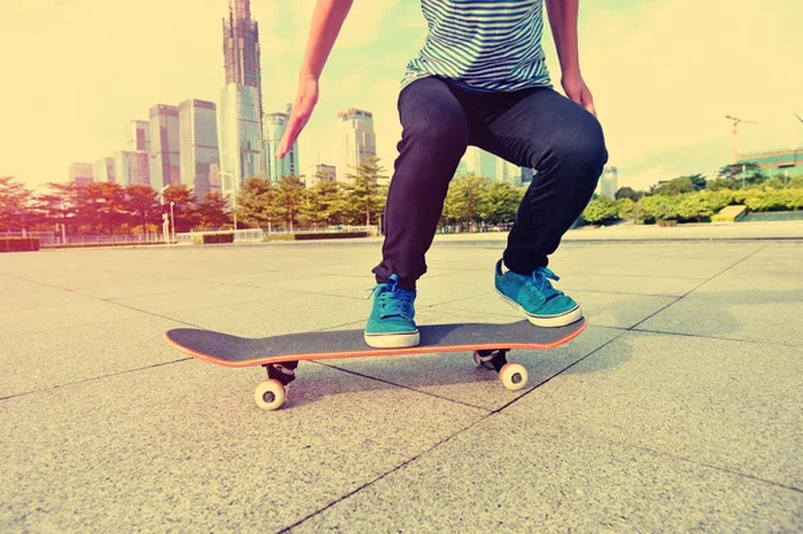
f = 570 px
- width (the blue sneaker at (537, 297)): 0.109 m
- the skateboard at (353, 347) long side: 0.731 m
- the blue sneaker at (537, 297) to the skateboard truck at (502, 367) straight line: 0.185 m
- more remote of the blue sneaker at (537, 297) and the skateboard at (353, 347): the blue sneaker
